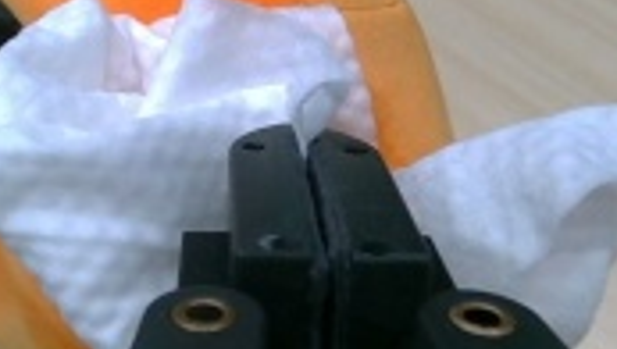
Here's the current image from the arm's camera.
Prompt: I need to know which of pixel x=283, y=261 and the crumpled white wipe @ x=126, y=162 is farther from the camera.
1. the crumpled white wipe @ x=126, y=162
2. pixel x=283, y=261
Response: 1. the crumpled white wipe @ x=126, y=162

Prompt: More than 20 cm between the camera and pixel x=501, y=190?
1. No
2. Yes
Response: 1. No

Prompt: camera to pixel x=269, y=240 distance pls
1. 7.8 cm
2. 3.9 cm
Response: 1. 7.8 cm

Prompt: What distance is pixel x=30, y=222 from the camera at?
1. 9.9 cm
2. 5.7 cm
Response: 1. 9.9 cm

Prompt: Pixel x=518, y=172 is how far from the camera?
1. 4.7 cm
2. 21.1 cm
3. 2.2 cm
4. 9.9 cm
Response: 4. 9.9 cm

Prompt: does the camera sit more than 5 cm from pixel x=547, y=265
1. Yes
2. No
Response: 1. Yes

